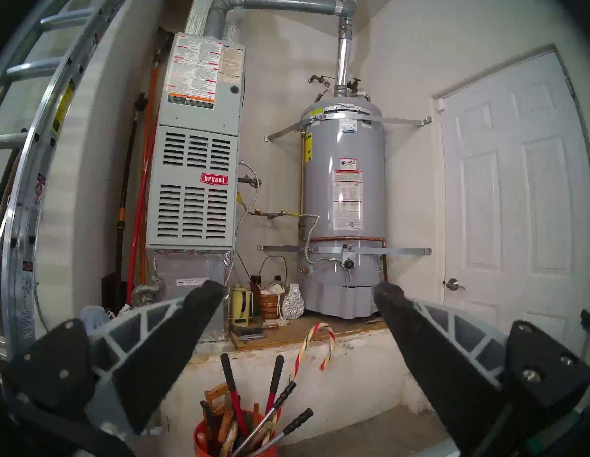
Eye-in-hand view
Prompt: Could you check which is nearer to the camera, the spot at (x=315, y=222) or the spot at (x=228, y=348)?
a. the spot at (x=228, y=348)
b. the spot at (x=315, y=222)
Response: a.

Prompt: For this image, is the camera closer to the spot at (x=251, y=243) or not, when compared with the spot at (x=81, y=291)?
a. Yes
b. No
Response: b.

Prompt: What is the distance between the camera and the spot at (x=444, y=78)?
a. 133 cm
b. 259 cm
Response: a.

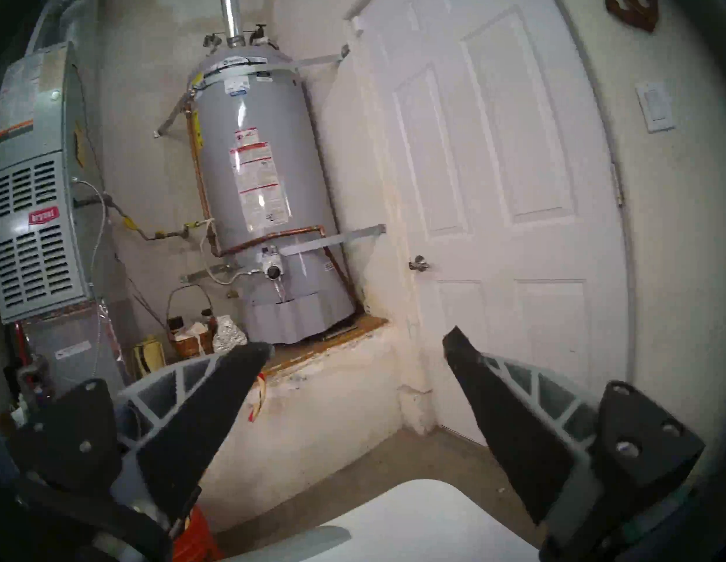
Prompt: Could you check which is nearer to the camera, the spot at (x=201, y=285) or the spot at (x=279, y=487)?
a. the spot at (x=201, y=285)
b. the spot at (x=279, y=487)
Response: b.

Prompt: For this image, is the camera closer to the spot at (x=526, y=114) or not, when compared with the spot at (x=271, y=508)?
a. Yes
b. No
Response: a.

Prompt: What is the distance between the camera and the spot at (x=396, y=433)?
a. 145 cm
b. 247 cm
c. 85 cm
Response: a.

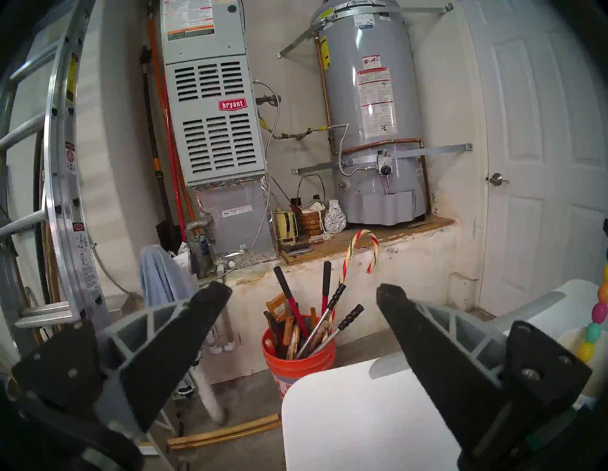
Prompt: Could you check which is nearer to the camera, the spot at (x=313, y=75) or the spot at (x=175, y=62)?
a. the spot at (x=175, y=62)
b. the spot at (x=313, y=75)
Response: a.

Prompt: For this image, is the camera closer to the spot at (x=228, y=263) or not, when compared with the spot at (x=407, y=440)?
a. No
b. Yes
Response: a.

Prompt: What is the distance between the camera and the spot at (x=185, y=319)?
a. 8 cm
b. 5 cm
c. 3 cm
d. 14 cm
Response: a.

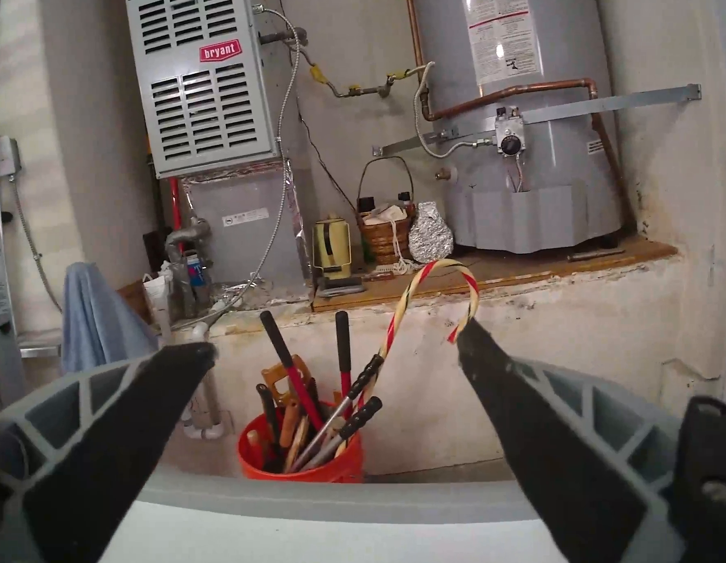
Prompt: Could you check which is nearer to the camera, the spot at (x=697, y=41) or the spot at (x=104, y=165)?
a. the spot at (x=697, y=41)
b. the spot at (x=104, y=165)
Response: a.

Prompt: For this image, is the camera closer to the spot at (x=14, y=166) or not, when compared with the spot at (x=595, y=23)?
a. Yes
b. No
Response: a.

Prompt: What is the distance between the camera and the spot at (x=669, y=387)?
a. 261 cm
b. 121 cm
c. 1204 cm
d. 560 cm
Response: b.

